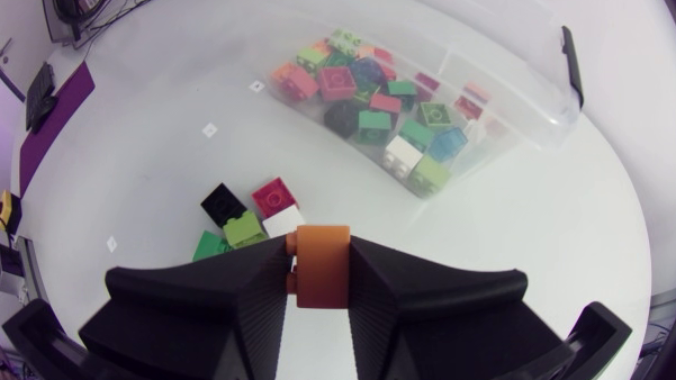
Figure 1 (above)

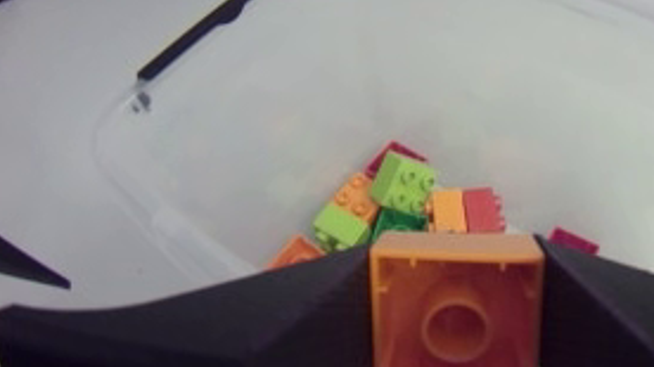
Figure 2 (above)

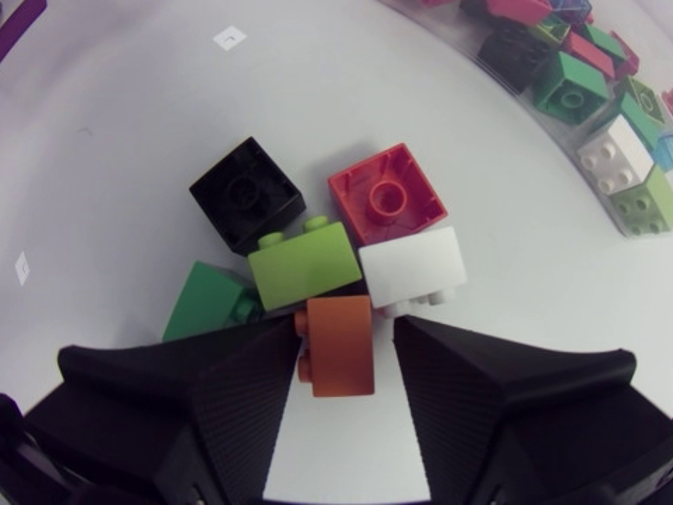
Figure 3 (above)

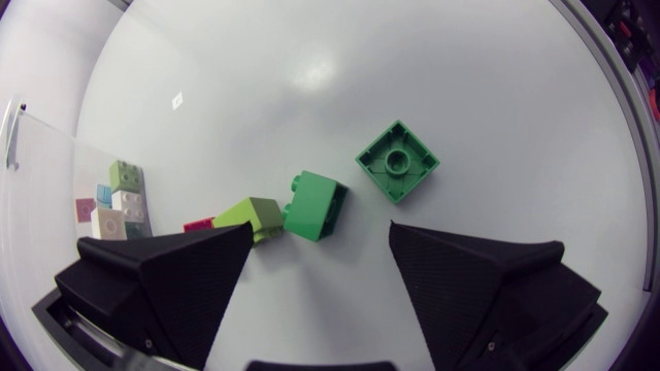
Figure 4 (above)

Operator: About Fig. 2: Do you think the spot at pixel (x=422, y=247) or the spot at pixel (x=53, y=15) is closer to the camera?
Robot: Depth-wise, of the spot at pixel (x=422, y=247) and the spot at pixel (x=53, y=15), the nearer is the spot at pixel (x=422, y=247).
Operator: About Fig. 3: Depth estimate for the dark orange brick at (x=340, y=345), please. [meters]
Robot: Measured from the camera, the dark orange brick at (x=340, y=345) is 0.119 metres away.
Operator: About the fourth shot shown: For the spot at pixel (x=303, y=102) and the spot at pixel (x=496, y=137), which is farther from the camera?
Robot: Of the spot at pixel (x=303, y=102) and the spot at pixel (x=496, y=137), the one sitting further away is the spot at pixel (x=303, y=102).
